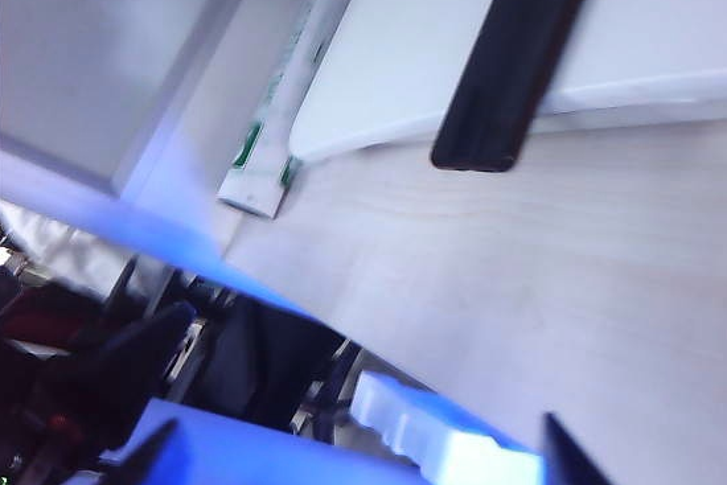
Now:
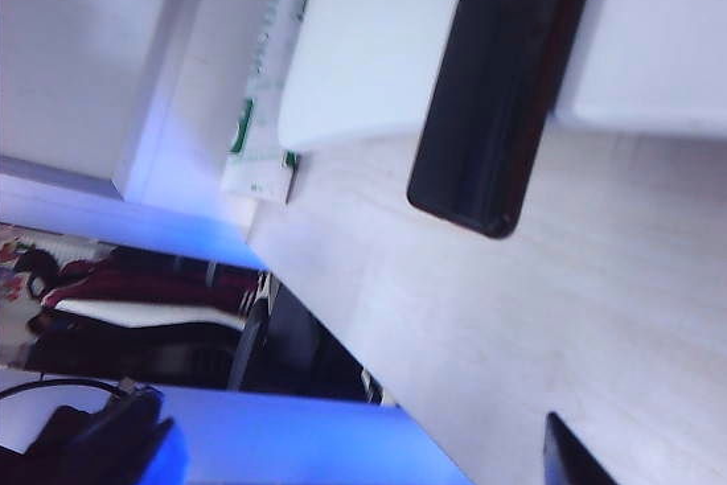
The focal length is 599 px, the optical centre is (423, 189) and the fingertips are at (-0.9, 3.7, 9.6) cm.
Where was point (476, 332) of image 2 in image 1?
[457, 287]
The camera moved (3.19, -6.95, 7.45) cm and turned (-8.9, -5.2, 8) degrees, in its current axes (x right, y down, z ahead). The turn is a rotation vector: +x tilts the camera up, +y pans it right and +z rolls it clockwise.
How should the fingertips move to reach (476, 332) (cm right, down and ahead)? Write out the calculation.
In image 1: (457, 287)
Lens distortion: small
Corrected for the turn = (457, 287) rotated by (8.9, 5.2, -8) degrees = (518, 184)
Disparity in y = 184 - 332 = -148 px
Pixels from centre = 184 - 189 = -5 px
Depth = (focal length · move down - pixels from centre · move ahead) / disparity = (599 · (-6.95) - (-5) · 7.45) / (-148) = (-4163.05 - (-37.25)) / (-148) = -4125.8 / (-148) = 27.9 cm
Right of the camera = (x - centre x) · depth / focal length = (476 - 423) · 27.9 / 599 = 2.5 cm
Down from the camera = (y - centre y) · depth / focal length = (332 - 189) · 27.9 / 599 = 6.7 cm
Offset = (right, down, depth) - fingertips = (2.5, 6.7, 27.9) - (-0.9, 3.7, 9.6) = (3.4, 3.0, 18.3) cm
Between the fingers? no
